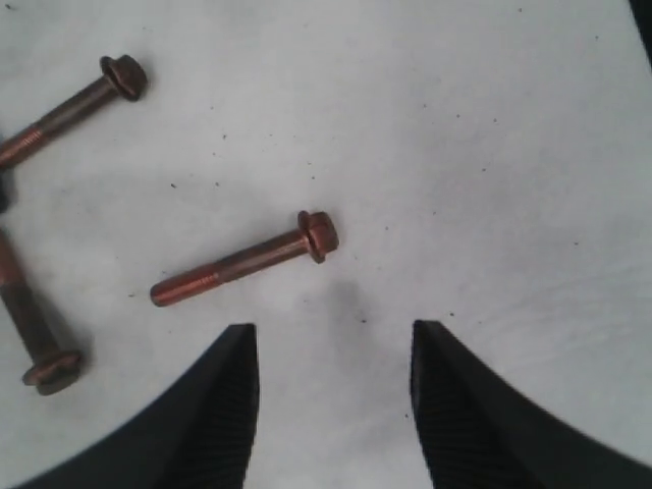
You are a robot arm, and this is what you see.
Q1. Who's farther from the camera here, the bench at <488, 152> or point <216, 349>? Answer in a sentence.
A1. Comparing how far the bench at <488, 152> and point <216, 349> are from the camera, the farther is the bench at <488, 152>.

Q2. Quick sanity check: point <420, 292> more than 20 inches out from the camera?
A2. No

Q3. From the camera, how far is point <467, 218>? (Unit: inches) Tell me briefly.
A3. The distance from the camera to point <467, 218> is 7.1 inches.

